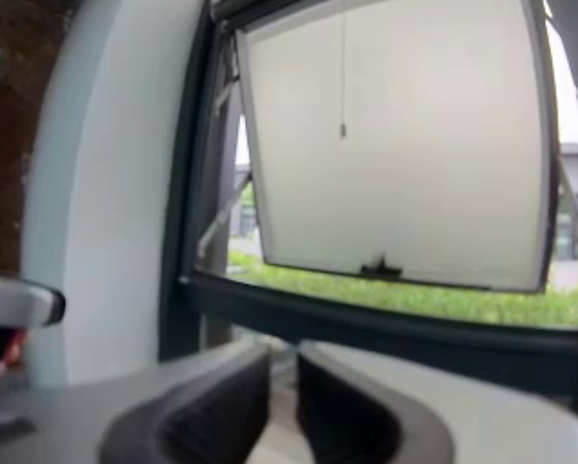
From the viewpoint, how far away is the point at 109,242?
1.845ft

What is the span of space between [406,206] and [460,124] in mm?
237

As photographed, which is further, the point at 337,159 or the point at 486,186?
the point at 337,159

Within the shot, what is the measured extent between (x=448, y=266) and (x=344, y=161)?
0.386 metres

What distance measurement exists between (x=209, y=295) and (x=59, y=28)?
6.233ft

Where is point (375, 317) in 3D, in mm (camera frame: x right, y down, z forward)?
(137, 136, 419)

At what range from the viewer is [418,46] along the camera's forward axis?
53.8 cm

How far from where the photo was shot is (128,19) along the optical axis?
20.13 inches

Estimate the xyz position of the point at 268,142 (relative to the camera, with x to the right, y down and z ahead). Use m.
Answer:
(-0.066, -0.283, 0.839)

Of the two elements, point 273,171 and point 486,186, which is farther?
point 273,171

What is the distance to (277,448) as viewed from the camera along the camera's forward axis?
80.0 centimetres

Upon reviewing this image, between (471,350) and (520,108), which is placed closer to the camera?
(471,350)

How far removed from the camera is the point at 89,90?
0.488 metres

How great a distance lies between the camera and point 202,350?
30.47 inches

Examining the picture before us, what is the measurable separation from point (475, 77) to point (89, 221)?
3.009 feet

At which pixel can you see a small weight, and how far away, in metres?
(342,133), 0.706 metres

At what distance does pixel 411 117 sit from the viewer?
23.65 inches

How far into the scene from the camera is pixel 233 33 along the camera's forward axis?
2.362 feet
